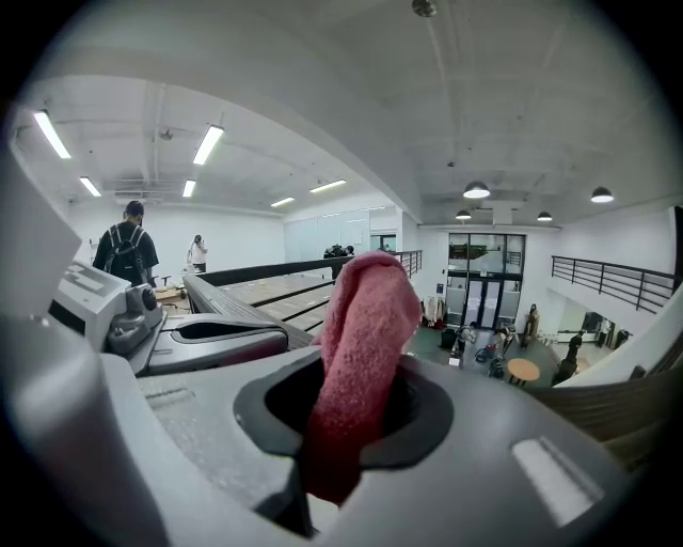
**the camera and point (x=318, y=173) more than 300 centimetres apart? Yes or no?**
yes

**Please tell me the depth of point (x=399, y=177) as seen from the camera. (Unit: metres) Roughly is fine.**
approximately 2.92 metres

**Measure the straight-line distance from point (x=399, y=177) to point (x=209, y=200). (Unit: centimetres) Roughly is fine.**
approximately 577 centimetres

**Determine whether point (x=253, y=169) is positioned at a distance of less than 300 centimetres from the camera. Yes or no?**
no

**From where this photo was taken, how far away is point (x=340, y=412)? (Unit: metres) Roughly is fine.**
approximately 0.06 metres

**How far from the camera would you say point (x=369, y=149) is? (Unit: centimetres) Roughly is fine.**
approximately 177 centimetres

